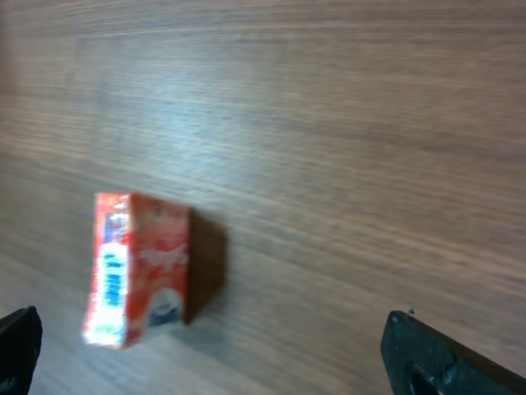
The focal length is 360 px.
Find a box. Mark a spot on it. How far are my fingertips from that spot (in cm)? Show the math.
Where the fingertips would meet: pixel (210, 327), depth ≈ 9.5 cm
Box: pixel (140, 230), depth ≈ 17.0 cm
Ahead = object depth - fingertip depth = 17.0 - 9.5 = 7.5 cm
Right of the fingertips ≈ -3.4 cm
Down from the fingertips ≈ -1.8 cm
Distance = sqrt(ahead^2 + right^2 + down^2) = sqrt(7.5^2 + (-3.4)^2 + (-1.8)^2) = 8.4 cm
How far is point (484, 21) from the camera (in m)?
0.155
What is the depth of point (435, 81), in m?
0.161
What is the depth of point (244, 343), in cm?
18.8
